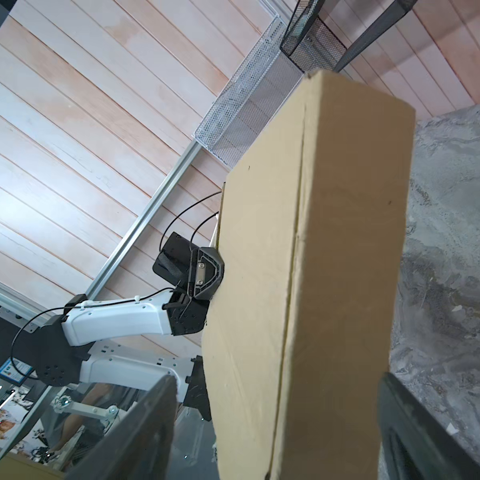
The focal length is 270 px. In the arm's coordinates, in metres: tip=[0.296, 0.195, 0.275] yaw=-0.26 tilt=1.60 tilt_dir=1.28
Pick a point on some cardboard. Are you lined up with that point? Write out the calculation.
Cardboard: at (295, 342)
Where the gripper would land if lowered vertically: below the picture
Gap right in the picture ~ 0.009 m
Gap up in the picture ~ 0.016 m
Picture right, in the arm's axes = (cos(yaw), sin(yaw)) = (cos(-0.26), sin(-0.26)) = (0.966, -0.257)
Picture up, in the arm's axes = (-sin(yaw), cos(yaw)) = (0.257, 0.966)
Move = gap right * picture right + gap up * picture up = 0.009 * (0.966, -0.257) + 0.016 * (0.257, 0.966) = (0.013, 0.013) m
Target = tip + move = (0.296, 0.195) + (0.013, 0.013) = (0.309, 0.208) m
Distance to move = sqrt(0.013**2 + 0.013**2) = 0.018 m
Lined up (within 0.02 m)? 0.018 < 0.02, so yes
